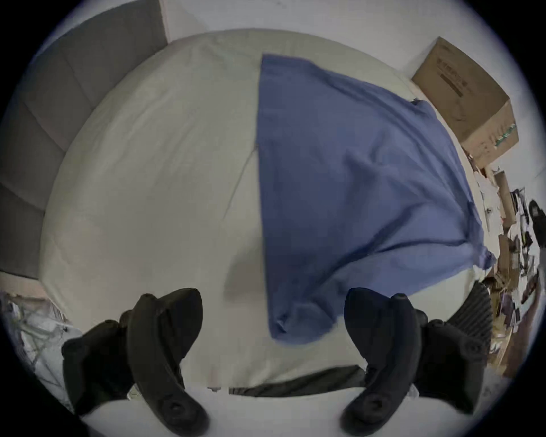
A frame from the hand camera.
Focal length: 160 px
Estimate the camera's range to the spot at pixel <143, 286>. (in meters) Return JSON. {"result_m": 0.116}
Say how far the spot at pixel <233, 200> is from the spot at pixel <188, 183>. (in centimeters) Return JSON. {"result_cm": 5.2}
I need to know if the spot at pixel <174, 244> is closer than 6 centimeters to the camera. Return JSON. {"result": false}
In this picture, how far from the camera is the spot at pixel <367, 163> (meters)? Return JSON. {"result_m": 0.177}
